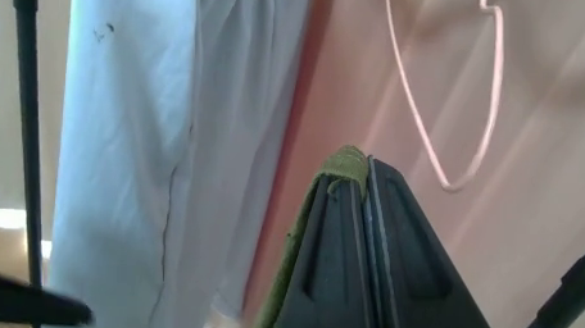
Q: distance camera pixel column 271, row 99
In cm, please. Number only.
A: 56.2
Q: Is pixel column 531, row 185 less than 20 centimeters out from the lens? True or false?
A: false
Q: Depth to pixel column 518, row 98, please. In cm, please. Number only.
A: 47.8
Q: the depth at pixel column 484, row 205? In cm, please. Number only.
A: 55.0
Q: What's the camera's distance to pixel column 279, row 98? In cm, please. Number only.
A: 59.1
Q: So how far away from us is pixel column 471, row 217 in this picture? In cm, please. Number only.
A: 56.5
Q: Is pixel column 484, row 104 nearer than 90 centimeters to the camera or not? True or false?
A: true
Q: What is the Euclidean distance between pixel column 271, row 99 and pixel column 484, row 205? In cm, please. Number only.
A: 32.5
